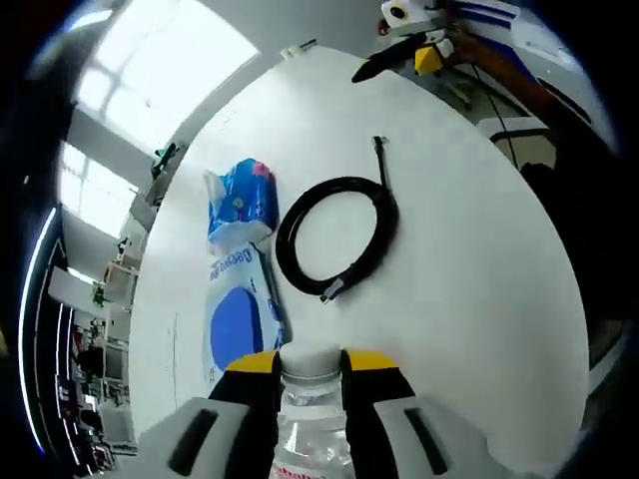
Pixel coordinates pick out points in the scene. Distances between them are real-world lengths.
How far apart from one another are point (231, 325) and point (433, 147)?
30.5 centimetres

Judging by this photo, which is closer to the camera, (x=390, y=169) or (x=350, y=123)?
(x=390, y=169)

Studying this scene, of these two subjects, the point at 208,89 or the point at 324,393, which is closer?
the point at 324,393

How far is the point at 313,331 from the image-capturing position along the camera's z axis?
0.19 meters

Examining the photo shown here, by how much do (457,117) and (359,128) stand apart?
14.2 cm

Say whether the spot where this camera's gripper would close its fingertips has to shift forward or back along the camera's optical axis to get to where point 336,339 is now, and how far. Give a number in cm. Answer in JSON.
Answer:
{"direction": "forward", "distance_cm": 4.8}

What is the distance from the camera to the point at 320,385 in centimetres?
9.8

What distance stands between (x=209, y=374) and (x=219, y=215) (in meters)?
0.21

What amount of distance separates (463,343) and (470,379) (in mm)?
30

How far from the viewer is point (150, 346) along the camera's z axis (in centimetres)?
40.2

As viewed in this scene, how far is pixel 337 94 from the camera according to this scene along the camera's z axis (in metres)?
0.34

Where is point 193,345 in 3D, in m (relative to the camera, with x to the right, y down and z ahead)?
(-0.202, 0.154, 0.283)

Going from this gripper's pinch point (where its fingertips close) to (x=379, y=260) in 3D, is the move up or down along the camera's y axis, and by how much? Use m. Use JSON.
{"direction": "up", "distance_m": 0.043}

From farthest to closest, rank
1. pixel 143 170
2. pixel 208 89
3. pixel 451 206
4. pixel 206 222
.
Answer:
pixel 143 170 → pixel 208 89 → pixel 206 222 → pixel 451 206

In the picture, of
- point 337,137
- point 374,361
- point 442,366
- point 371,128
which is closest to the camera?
point 374,361

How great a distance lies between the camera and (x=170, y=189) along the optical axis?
3.049 feet

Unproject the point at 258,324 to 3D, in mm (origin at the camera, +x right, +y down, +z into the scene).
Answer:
(-61, 77, 210)

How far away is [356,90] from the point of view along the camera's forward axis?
1.030 feet

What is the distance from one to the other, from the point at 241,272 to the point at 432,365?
0.23 metres

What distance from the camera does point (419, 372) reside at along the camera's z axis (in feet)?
0.41

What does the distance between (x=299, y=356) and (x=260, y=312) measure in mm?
132

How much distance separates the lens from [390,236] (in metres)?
0.18

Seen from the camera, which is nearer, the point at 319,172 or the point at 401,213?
the point at 401,213

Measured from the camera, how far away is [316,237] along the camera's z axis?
0.23m

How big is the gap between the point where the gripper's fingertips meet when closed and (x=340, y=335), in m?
0.06

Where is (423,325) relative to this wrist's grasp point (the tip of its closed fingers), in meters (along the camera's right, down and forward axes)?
(0.085, 0.005, 0.015)

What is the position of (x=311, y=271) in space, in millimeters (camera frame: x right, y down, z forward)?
(-4, 20, 213)
